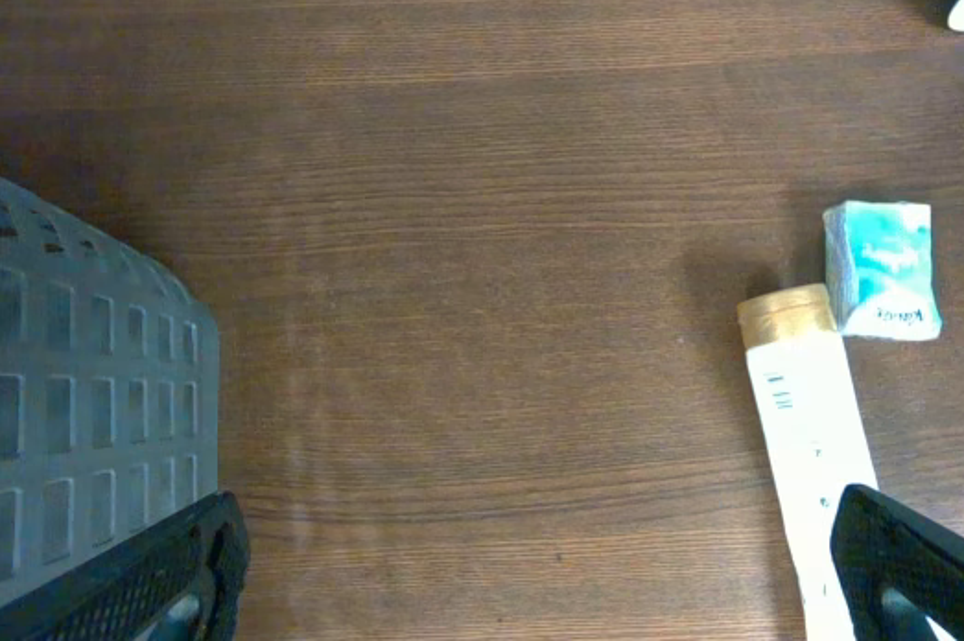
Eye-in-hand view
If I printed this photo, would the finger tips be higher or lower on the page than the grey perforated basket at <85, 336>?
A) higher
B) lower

B

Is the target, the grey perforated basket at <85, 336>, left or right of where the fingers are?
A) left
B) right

A

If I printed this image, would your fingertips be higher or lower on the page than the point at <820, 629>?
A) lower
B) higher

B

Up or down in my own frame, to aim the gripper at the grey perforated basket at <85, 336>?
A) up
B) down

B

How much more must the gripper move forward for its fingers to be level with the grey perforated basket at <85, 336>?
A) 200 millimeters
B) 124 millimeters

B

